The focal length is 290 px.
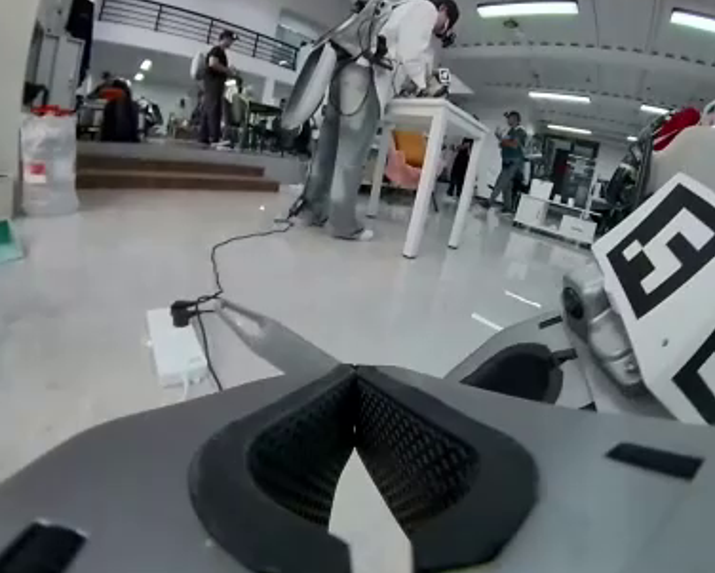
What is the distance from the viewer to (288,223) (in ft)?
5.241

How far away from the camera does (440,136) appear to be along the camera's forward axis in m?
1.180

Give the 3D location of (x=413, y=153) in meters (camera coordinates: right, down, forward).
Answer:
(0.710, -1.627, 3.238)

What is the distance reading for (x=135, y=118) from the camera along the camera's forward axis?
6.546 feet

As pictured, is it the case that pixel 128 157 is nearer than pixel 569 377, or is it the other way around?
pixel 569 377

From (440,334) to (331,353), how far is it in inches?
13.15

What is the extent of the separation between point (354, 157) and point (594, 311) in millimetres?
1333

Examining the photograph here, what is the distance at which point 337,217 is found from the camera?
1.427 metres

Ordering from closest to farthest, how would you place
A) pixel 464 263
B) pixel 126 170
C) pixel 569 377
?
pixel 569 377 < pixel 464 263 < pixel 126 170

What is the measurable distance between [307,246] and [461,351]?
831 mm

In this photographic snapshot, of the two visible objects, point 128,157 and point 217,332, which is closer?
point 217,332

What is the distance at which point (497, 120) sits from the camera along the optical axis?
16.962 feet

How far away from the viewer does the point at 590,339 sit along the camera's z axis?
0.114m

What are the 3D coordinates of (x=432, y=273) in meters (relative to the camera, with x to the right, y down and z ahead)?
(0.342, -0.055, 1.289)

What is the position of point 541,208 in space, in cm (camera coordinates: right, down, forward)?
(230.8, -88.7, 313.9)

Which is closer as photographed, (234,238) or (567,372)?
(567,372)

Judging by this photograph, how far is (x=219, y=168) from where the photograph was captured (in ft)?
7.686

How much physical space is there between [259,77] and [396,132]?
21.806ft

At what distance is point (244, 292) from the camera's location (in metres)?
0.830

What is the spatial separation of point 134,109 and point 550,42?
5756 mm

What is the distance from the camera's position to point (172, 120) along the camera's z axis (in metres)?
6.165

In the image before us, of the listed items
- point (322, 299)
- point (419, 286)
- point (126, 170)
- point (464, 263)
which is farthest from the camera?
point (126, 170)

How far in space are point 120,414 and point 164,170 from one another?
2327mm
